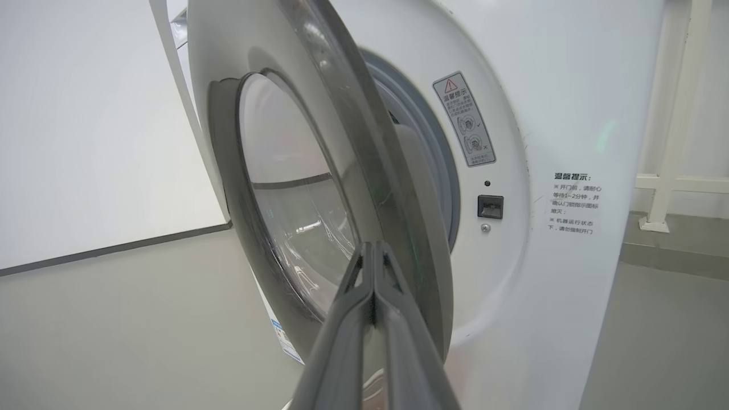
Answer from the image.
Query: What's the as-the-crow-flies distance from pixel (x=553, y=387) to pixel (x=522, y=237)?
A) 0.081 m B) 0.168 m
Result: B)
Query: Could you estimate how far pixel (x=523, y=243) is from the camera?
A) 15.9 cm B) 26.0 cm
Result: B)
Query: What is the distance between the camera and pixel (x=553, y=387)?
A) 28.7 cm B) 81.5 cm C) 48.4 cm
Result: A)
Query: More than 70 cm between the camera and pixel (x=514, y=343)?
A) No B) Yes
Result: A)
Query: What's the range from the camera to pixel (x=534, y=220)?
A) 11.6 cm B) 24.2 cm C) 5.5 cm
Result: B)
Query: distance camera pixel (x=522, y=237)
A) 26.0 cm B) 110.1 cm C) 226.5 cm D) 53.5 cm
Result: A)
